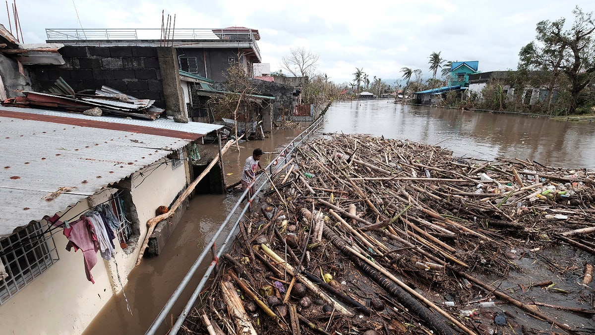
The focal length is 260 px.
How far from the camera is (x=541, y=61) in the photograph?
3072 centimetres

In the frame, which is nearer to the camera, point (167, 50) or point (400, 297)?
point (400, 297)

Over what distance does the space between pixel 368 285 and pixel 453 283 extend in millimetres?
1541

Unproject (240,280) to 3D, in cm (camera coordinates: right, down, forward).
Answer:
(-94, 186, 423)

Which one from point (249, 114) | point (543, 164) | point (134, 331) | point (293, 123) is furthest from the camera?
point (293, 123)

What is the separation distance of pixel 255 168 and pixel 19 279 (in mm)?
5222

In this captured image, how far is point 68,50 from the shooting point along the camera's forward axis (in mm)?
7539

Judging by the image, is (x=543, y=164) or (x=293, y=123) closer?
(x=543, y=164)

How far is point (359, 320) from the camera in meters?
3.89

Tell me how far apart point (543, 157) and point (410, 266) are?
50.0 feet

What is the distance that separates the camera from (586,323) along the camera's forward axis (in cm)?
414

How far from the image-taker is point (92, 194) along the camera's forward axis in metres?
2.66

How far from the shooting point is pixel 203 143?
659 inches

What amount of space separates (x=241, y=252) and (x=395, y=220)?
12.3 feet

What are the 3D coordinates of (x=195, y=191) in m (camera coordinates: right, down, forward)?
(-3.68, 0.87, 9.23)

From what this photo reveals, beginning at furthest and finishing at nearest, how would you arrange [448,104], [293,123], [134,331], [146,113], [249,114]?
[448,104] → [293,123] → [249,114] → [146,113] → [134,331]

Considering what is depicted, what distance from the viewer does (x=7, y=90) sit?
21.7 feet

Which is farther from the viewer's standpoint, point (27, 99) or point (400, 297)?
point (27, 99)

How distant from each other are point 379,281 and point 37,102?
8.67 meters

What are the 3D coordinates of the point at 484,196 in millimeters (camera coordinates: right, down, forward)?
(5524, 866, 7598)

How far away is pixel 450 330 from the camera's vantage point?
3.66 m

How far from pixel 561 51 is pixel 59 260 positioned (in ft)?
147

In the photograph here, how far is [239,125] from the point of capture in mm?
17984
